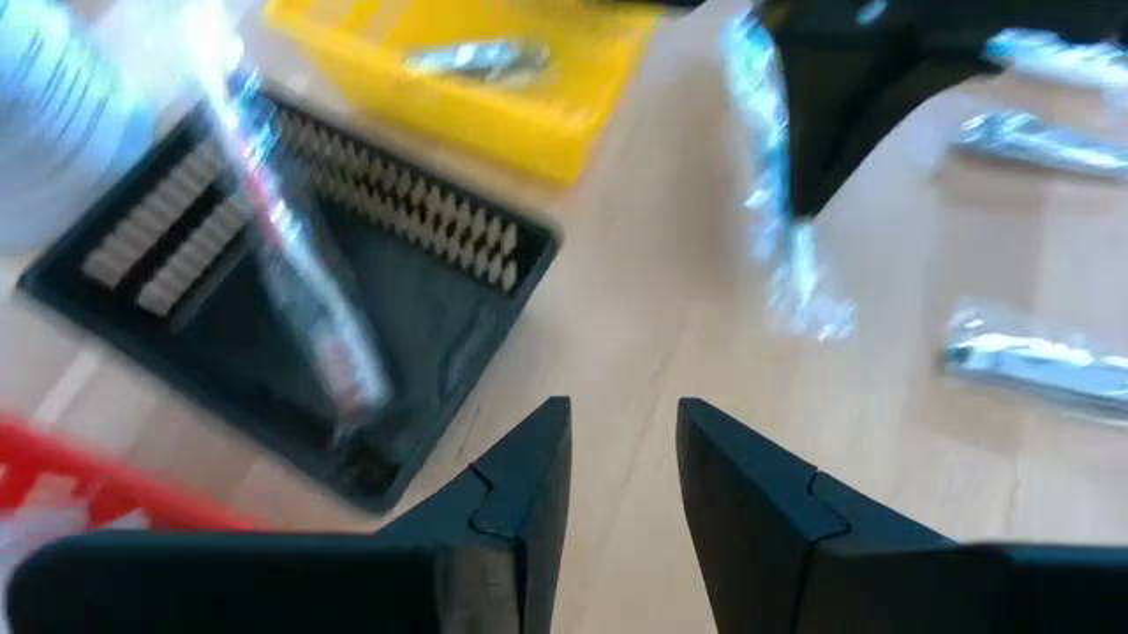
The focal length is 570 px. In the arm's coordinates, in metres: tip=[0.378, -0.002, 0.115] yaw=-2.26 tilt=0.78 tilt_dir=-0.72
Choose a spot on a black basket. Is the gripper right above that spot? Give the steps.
Black basket: at (423, 314)
Where the gripper would land: (587, 503)
Error right in the image ≈ -0.069 m
Error up in the image ≈ 0.076 m
Image right, in the arm's axes = (cos(yaw), sin(yaw)) = (cos(-2.26), sin(-2.26)) = (-0.636, -0.772)
Image up, in the arm's axes = (-sin(yaw), cos(yaw)) = (0.772, -0.636)
Move = error right · image right + error up · image up = -0.069 · (-0.636, -0.772) + 0.076 · (0.772, -0.636) = (0.103, 0.005) m
New position = tip + move = (0.378, -0.002) + (0.103, 0.005) = (0.481, 0.003) m
Length of the move = √(0.103² + 0.005²) = 0.103 m
Lined up (within 0.02 m)? 0.103 ≥ 0.02, so no
